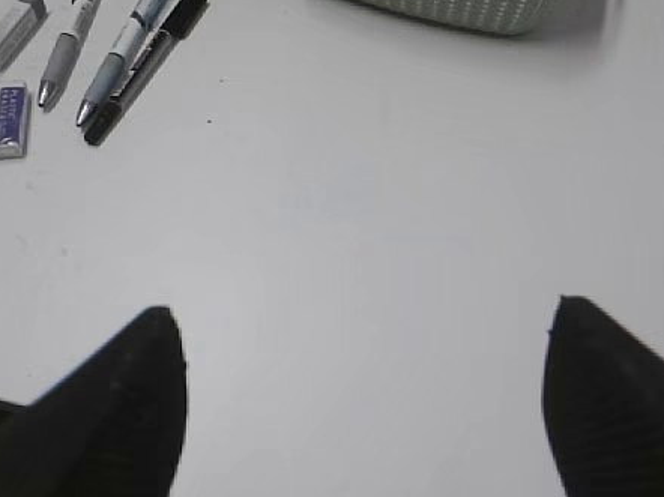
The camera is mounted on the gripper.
Could you estimate how far the black pen at (191, 6) is from the camera? -> Maybe 478 millimetres.
Could you estimate how far the eraser at (8, 101) is from the camera? -> Maybe 418 millimetres.
How much do the fingers need to go left or right to get in line with the eraser at (8, 101)? -> Probably 198 millimetres to the left.
Lateral offset direction of the black pen at (191, 6) relative to the TCP: left or right? -> I'm going with left.
